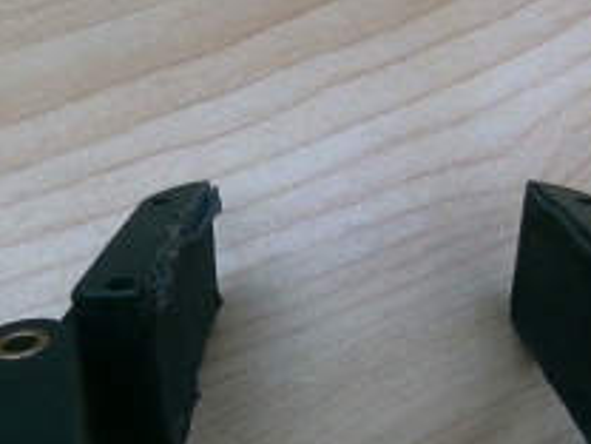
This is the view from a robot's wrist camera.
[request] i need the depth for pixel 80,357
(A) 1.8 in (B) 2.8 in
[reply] B
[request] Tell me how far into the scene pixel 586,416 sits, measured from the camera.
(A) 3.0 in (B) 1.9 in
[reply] A
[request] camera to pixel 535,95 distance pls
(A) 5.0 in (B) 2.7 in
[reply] A
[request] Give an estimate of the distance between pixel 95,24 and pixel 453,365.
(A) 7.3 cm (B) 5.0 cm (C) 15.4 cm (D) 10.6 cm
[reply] D
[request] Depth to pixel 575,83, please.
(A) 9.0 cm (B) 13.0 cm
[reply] B
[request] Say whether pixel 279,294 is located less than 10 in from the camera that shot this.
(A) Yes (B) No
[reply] A
